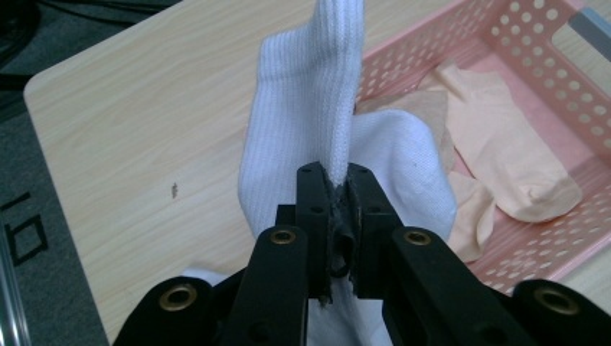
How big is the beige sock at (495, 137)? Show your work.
True size ≈ 17.7 cm
Edges: (442, 63), (552, 217)
Size in the image = √((552 - 442)² + (217 - 63)²) = 189 px
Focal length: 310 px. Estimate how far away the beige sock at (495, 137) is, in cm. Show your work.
Depth = focal length × true size / size in the image = 310 × 17.7 / 189 = 29.0 cm
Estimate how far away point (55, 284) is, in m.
0.93
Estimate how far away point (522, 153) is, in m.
0.30
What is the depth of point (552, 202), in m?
0.28
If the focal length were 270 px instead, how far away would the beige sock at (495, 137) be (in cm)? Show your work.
Depth = focal length × true size / size in the image = 270 × 17.7 / 189 = 25.3 cm
